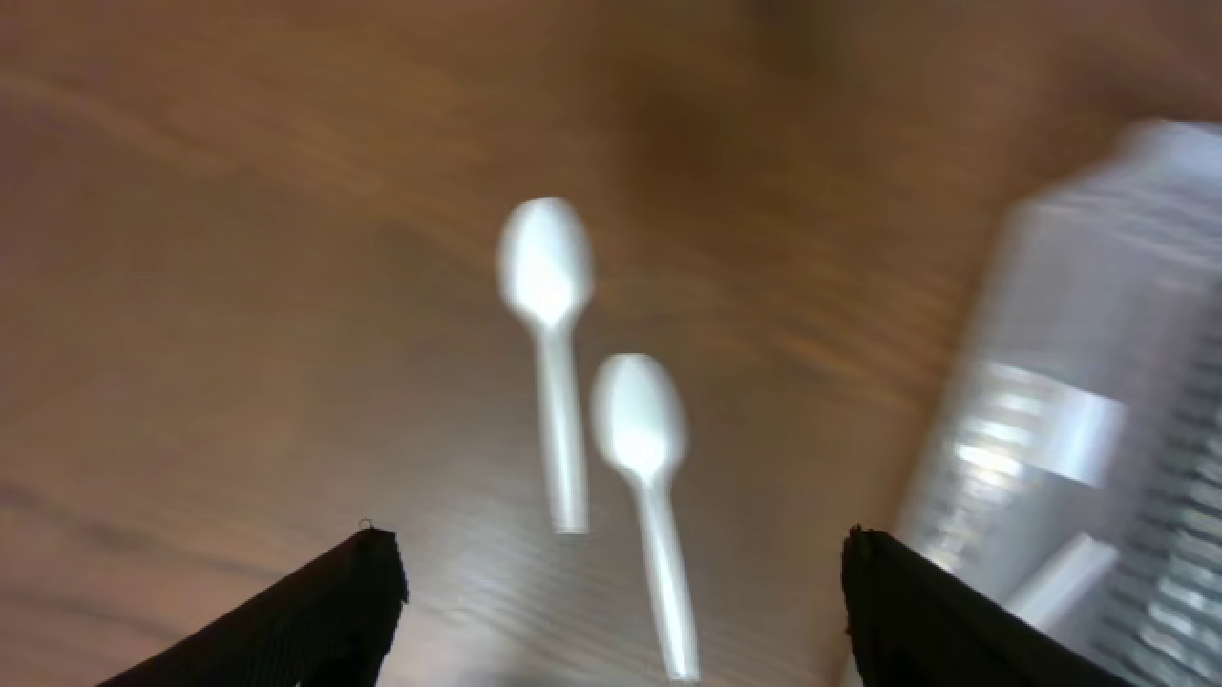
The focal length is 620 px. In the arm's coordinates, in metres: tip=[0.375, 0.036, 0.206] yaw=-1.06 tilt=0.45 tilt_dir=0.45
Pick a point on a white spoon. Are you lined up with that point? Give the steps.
White spoon: at (638, 413)
Going straight down, the gripper lands at: (601, 408)
Gap right in the image ≈ 0.019 m
Gap up in the image ≈ -0.001 m
Image right, in the arm's axes = (cos(yaw), sin(yaw)) = (cos(-1.06), sin(-1.06)) = (0.489, -0.872)
Image up, in the arm's axes = (-sin(yaw), cos(yaw)) = (0.872, 0.489)
Move = gap right × image right + gap up × image up = 0.019 × (0.489, -0.872) + (-0.001) × (0.872, 0.489) = (0.008, -0.017) m
Target = tip + move = (0.375, 0.036) + (0.008, -0.017) = (0.383, 0.019) m
Distance to move = √(0.008² + (-0.017)²) = 0.019 m
Lined up (within 0.02 m)? 0.019 < 0.02, so yes
